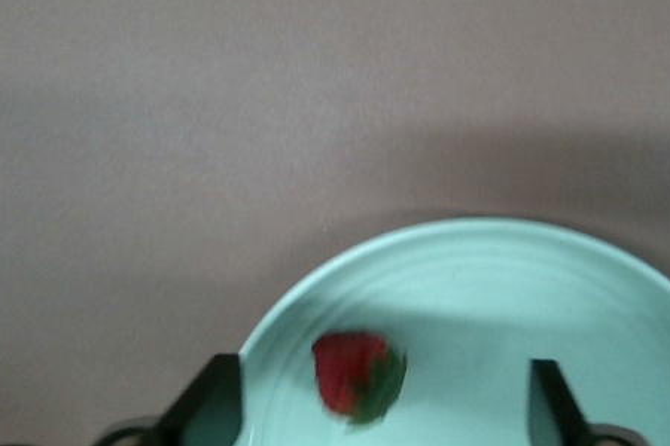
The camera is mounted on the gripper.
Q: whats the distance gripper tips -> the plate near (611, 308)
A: about 9.1 cm
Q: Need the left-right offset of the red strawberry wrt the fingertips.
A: 1.2 cm to the left
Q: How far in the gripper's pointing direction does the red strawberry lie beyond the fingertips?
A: about 3.4 cm
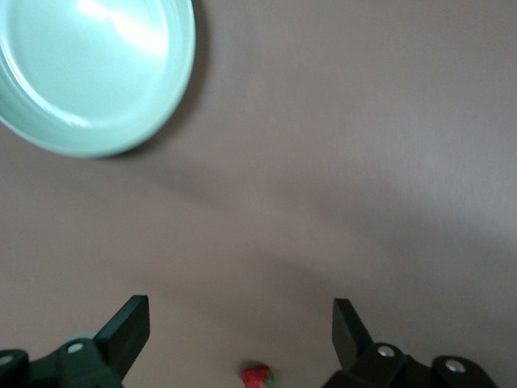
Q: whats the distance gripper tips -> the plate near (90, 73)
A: about 24.4 cm
